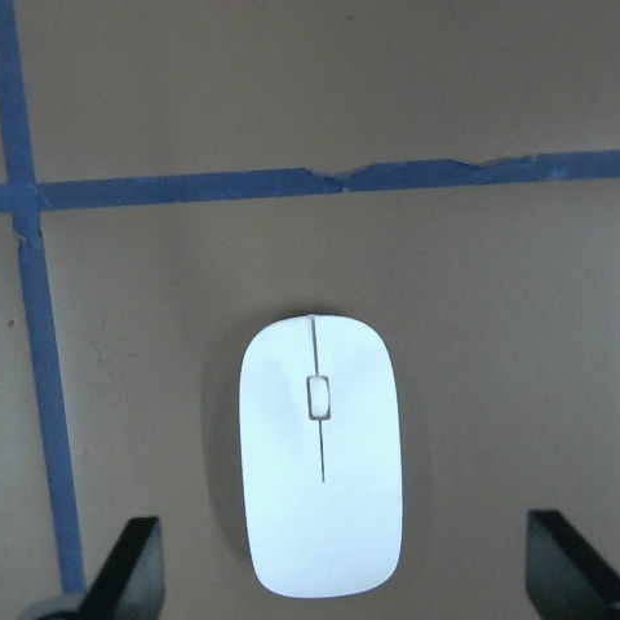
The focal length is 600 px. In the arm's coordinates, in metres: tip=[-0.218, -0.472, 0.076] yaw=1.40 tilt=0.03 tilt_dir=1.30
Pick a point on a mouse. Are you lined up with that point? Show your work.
Mouse: pixel (317, 386)
Where the gripper would land: (324, 454)
Offset right in the picture ≈ -0.002 m
Offset up in the picture ≈ 0.024 m
Picture right, in the arm's axes = (cos(yaw), sin(yaw)) = (cos(1.40), sin(1.40)) = (0.170, 0.985)
Picture up, in the arm's axes = (-sin(yaw), cos(yaw)) = (-0.985, 0.170)
Move = offset right × picture right + offset up × picture up = -0.002 × (0.170, 0.985) + 0.024 × (-0.985, 0.170) = (-0.024, 0.002) m
Target = tip + move = (-0.218, -0.472) + (-0.024, 0.002) = (-0.242, -0.470) m
Length of the move = √((-0.024)² + 0.002²) = 0.024 m
Lined up (within 0.02 m)? 0.024 ≥ 0.02, so no
